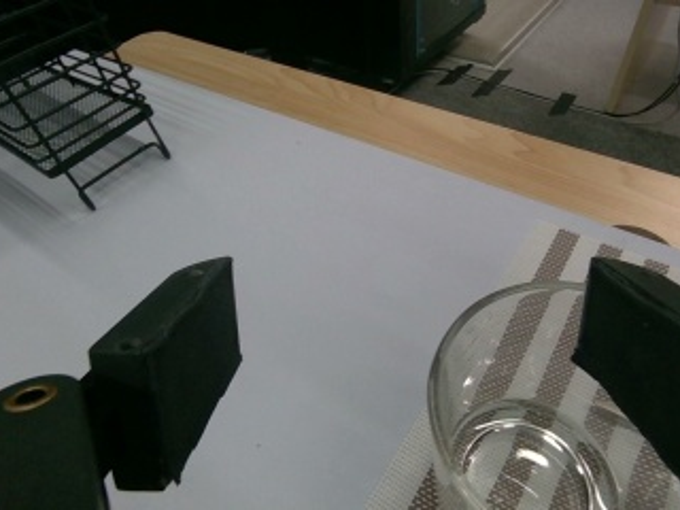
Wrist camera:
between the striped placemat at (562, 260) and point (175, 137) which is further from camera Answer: Point (175, 137).
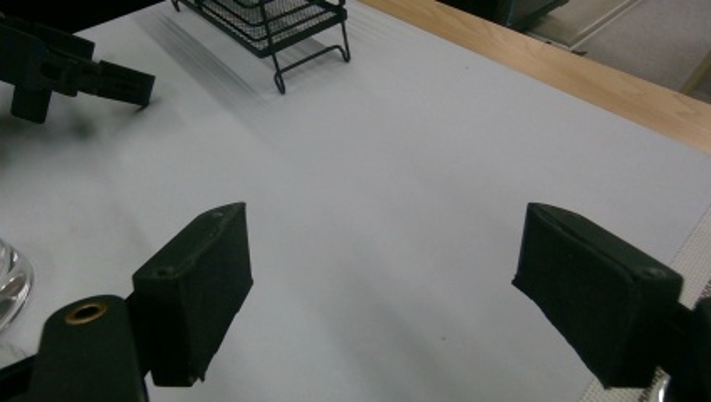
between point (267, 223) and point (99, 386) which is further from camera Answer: Point (267, 223).
